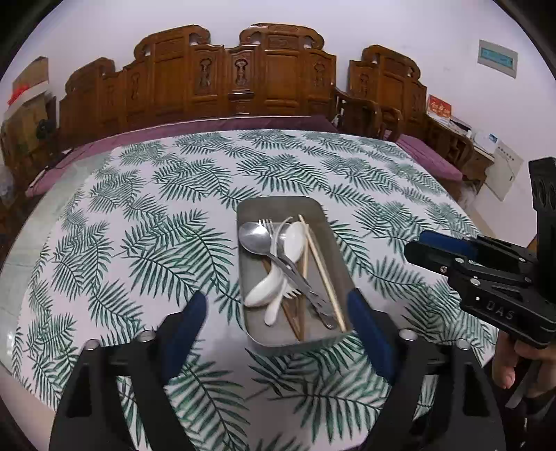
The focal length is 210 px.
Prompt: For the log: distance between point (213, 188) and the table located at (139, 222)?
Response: 16.1 cm.

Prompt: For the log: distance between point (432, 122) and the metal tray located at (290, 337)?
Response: 176.9 cm.

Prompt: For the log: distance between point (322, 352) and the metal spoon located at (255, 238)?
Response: 16.5 cm.

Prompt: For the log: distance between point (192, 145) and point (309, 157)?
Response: 34.6 cm.

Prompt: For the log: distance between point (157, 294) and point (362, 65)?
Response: 163.1 cm.

